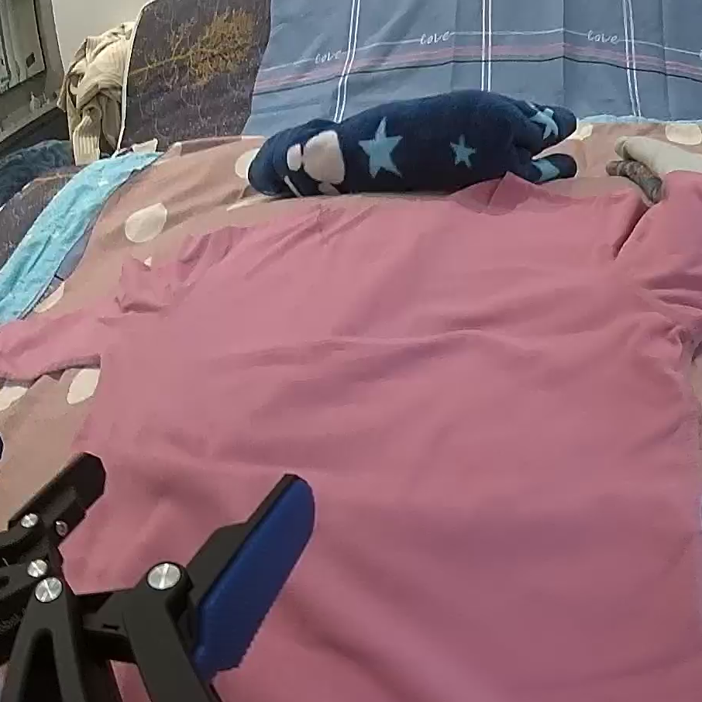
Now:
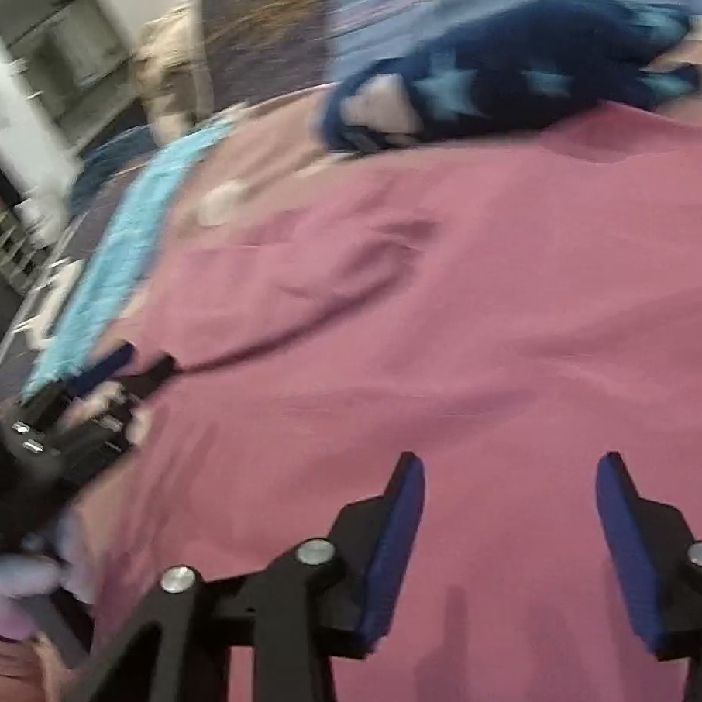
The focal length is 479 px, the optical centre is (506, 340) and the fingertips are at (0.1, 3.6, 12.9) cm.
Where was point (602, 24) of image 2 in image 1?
[513, 117]
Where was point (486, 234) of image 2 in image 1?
[406, 257]
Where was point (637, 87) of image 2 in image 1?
[529, 167]
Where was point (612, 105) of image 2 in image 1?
[511, 177]
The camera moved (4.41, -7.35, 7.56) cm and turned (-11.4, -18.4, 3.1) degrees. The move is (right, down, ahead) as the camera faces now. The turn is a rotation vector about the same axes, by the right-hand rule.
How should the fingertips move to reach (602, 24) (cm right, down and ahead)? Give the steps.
In image 1: (513, 117)
Lens distortion: too large to triangulate
Depth ≈ 24.7 cm
Right of the camera ≈ 6.0 cm
Down from the camera ≈ -19.8 cm
Offset = (right, down, depth) − fingertips = (6.0, -19.8, 24.7) − (0.1, 3.6, 12.9) = (5.9, -23.4, 11.8) cm
Between the fingers? no
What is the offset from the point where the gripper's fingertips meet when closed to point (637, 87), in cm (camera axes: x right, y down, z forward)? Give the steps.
In image 1: (529, 167)
Lens distortion: too large to triangulate
Depth ≈ 27.6 cm
Right of the camera ≈ 8.7 cm
Down from the camera ≈ -16.7 cm
Offset = (right, down, depth) − fingertips = (8.7, -16.7, 27.6) − (0.1, 3.6, 12.9) = (8.6, -20.3, 14.7) cm
Between the fingers? no
